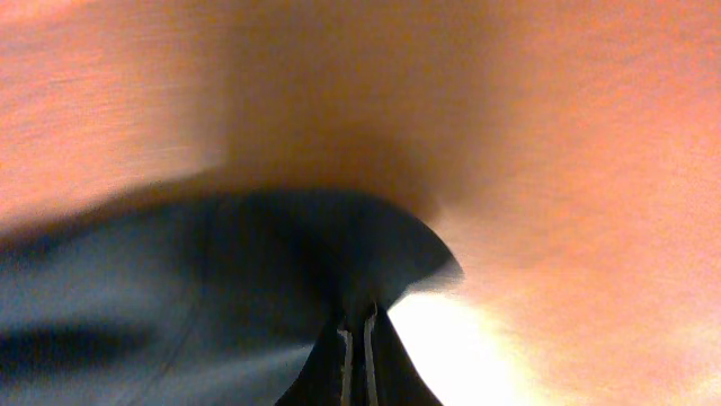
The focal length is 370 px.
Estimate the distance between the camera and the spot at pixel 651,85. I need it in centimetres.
Approximately 8.9 cm
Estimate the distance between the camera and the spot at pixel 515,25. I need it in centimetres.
Approximately 8.5 cm
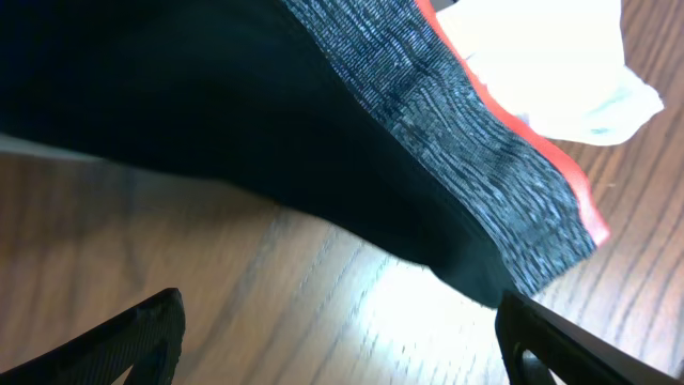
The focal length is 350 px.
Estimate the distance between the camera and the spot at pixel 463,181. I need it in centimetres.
Approximately 14.1 cm
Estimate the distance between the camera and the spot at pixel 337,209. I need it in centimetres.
Approximately 14.6 cm
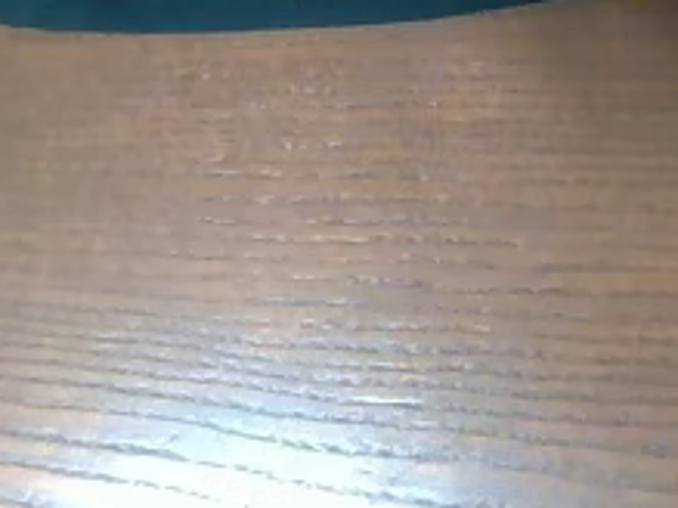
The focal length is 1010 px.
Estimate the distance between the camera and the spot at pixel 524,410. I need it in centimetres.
Approximately 25.5 cm
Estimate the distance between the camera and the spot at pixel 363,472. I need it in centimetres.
Approximately 26.3 cm
